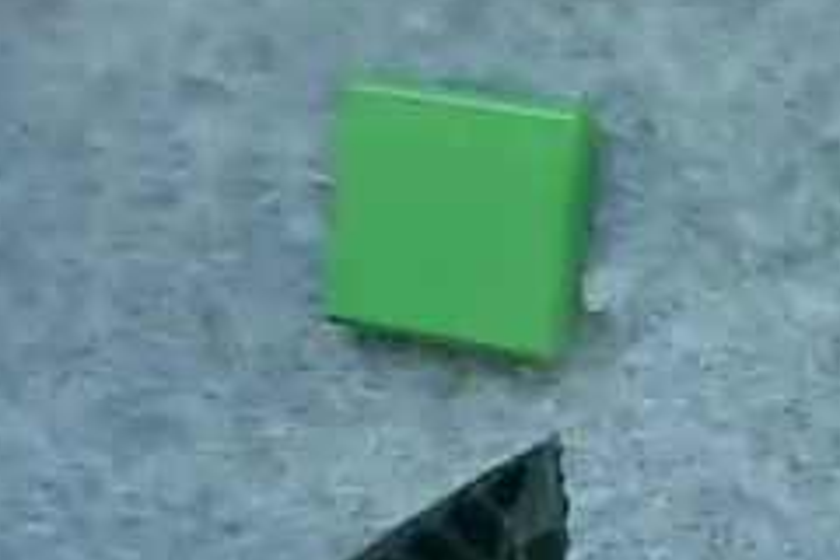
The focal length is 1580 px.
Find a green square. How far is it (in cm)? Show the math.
Position in the image: (460, 190)
Edge pixels: (338, 204), (584, 234)
Apparent size = √((584 - 338)² + (234 - 204)²) = 248 px
True size ≈ 3.5 cm
Distance = focal length · true size / apparent size = 1580 · 3.5 / 248 = 22.3 cm
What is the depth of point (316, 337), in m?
0.232
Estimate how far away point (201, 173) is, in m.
0.234
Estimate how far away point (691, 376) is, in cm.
21.9
